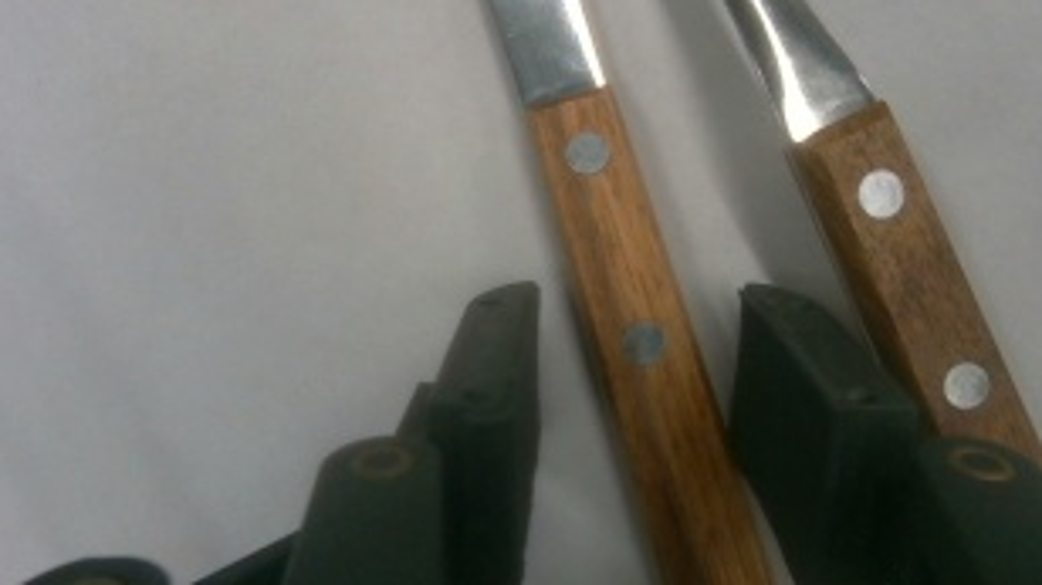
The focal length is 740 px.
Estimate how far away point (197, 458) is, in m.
0.112
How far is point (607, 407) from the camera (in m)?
0.112
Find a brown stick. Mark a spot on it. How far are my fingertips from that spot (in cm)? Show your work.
Where the fingertips would meet: at (632, 334), depth ~ 11.2 cm
Brown stick: at (888, 235), depth ~ 9.3 cm
Ahead = object depth - fingertip depth = 9.3 - 11.2 = -1.9 cm
Right of the fingertips ~ 3.1 cm
Down from the fingertips ~ -1.4 cm
Distance = sqrt(ahead**2 + right**2 + down**2) = sqrt((-1.9)**2 + 3.1**2 + (-1.4)**2) = 3.9 cm
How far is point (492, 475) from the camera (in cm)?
6.4
